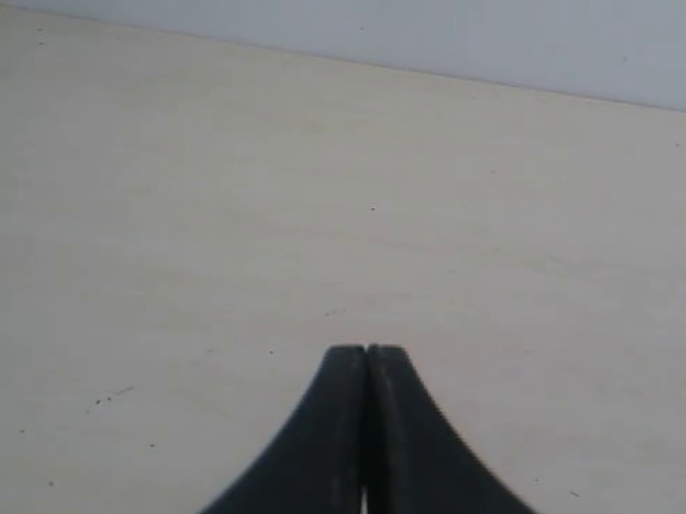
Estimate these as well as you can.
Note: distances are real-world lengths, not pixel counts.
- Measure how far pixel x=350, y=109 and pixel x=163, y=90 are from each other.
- It comes to 6.2 inches.
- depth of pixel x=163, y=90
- It's about 22.4 inches away.
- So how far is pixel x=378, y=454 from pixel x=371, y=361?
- That's roughly 0.7 inches.
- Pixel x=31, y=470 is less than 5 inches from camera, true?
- nope
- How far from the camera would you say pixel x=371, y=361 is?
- 4.3 inches.
